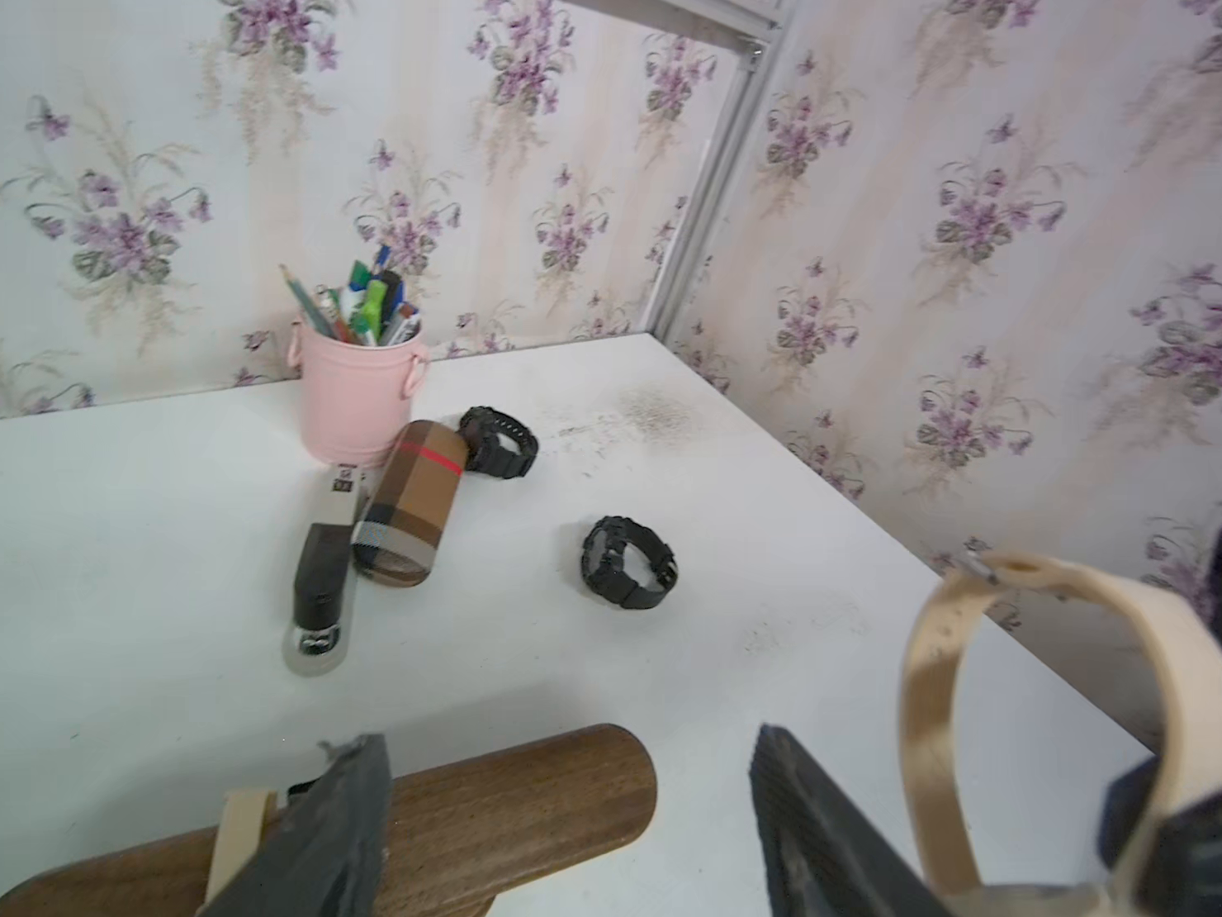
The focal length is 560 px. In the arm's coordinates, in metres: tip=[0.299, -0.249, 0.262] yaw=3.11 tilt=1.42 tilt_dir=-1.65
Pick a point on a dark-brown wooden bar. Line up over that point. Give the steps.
Dark-brown wooden bar: at (523, 800)
Spot straight below the gripper: below the picture
Offset right in the picture ≈ 0.021 m
Offset up in the picture ≈ 0.067 m
Picture right, in the arm's axes = (cos(yaw), sin(yaw)) = (cos(3.11), sin(3.11)) = (-1.000, 0.032)
Picture up, in the arm's axes = (-sin(yaw), cos(yaw)) = (-0.032, -1.000)
Move = offset right × picture right + offset up × picture up = 0.021 × (-1.000, 0.032) + 0.067 × (-0.032, -1.000) = (-0.023, -0.066) m
Target = tip + move = (0.299, -0.249) + (-0.023, -0.066) = (0.276, -0.315) m
Distance to move = √((-0.023)² + (-0.066)²) = 0.070 m
Lined up already (within 0.02 m)? 0.070 ≥ 0.02, so no
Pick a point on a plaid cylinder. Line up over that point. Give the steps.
Plaid cylinder: at (411, 505)
Spot straight below the gripper: below the picture
Offset right in the picture ≈ -0.070 m
Offset up in the picture ≈ 0.267 m
Picture right, in the arm's axes = (cos(yaw), sin(yaw)) = (cos(3.11), sin(3.11)) = (-1.000, 0.032)
Picture up, in the arm's axes = (-sin(yaw), cos(yaw)) = (-0.032, -1.000)
Move = offset right × picture right + offset up × picture up = -0.070 × (-1.000, 0.032) + 0.267 × (-0.032, -1.000) = (0.061, -0.269) m
Target = tip + move = (0.299, -0.249) + (0.061, -0.269) = (0.360, -0.518) m
Distance to move = √(0.061² + (-0.269)²) = 0.276 m
Lined up already (within 0.02 m)? 0.276 ≥ 0.02, so no
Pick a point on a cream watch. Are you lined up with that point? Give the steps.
Cream watch: at (937, 711)
Spot straight below the gripper: below the picture
Offset right in the picture ≈ 0.091 m
Offset up in the picture ≈ 0.025 m
Picture right, in the arm's axes = (cos(yaw), sin(yaw)) = (cos(3.11), sin(3.11)) = (-1.000, 0.032)
Picture up, in the arm's axes = (-sin(yaw), cos(yaw)) = (-0.032, -1.000)
Move = offset right × picture right + offset up × picture up = 0.091 × (-1.000, 0.032) + 0.025 × (-0.032, -1.000) = (-0.092, -0.022) m
Target = tip + move = (0.299, -0.249) + (-0.092, -0.022) = (0.207, -0.271) m
Distance to move = √((-0.092)² + (-0.022)²) = 0.095 m
Lined up (within 0.02 m)? 0.095 ≥ 0.02, so no
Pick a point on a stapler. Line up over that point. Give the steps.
Stapler: at (319, 583)
Spot straight below the gripper: below the picture
Offset right in the picture ≈ -0.103 m
Offset up in the picture ≈ 0.172 m
Picture right, in the arm's axes = (cos(yaw), sin(yaw)) = (cos(3.11), sin(3.11)) = (-1.000, 0.032)
Picture up, in the arm's axes = (-sin(yaw), cos(yaw)) = (-0.032, -1.000)
Move = offset right × picture right + offset up × picture up = -0.103 × (-1.000, 0.032) + 0.172 × (-0.032, -1.000) = (0.097, -0.175) m
Target = tip + move = (0.299, -0.249) + (0.097, -0.175) = (0.396, -0.424) m
Distance to move = √(0.097² + (-0.175)²) = 0.200 m
Lined up already (within 0.02 m)? 0.200 ≥ 0.02, so no
